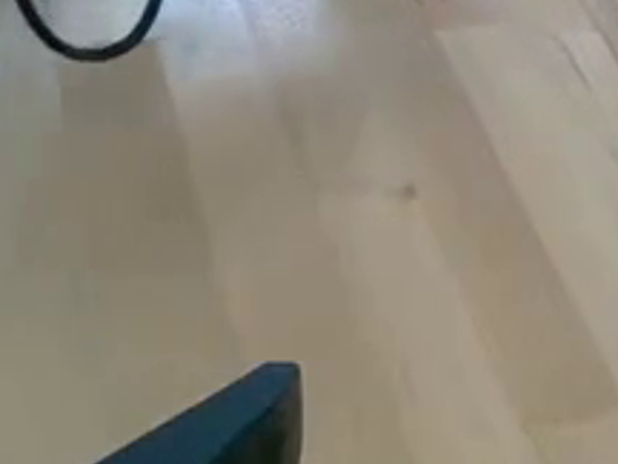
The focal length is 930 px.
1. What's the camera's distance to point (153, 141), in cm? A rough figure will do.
43 cm
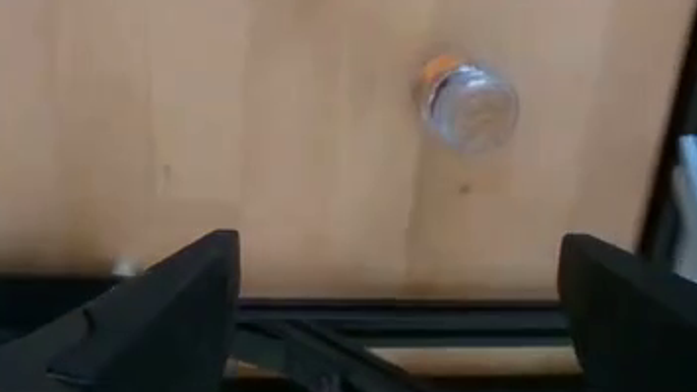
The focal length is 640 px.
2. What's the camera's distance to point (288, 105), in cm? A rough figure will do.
32 cm
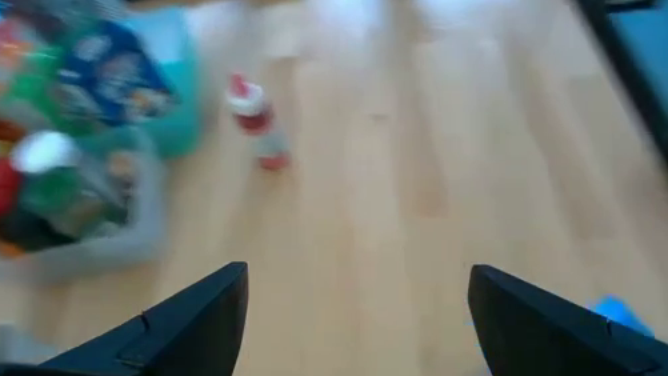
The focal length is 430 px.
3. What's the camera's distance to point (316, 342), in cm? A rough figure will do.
35 cm
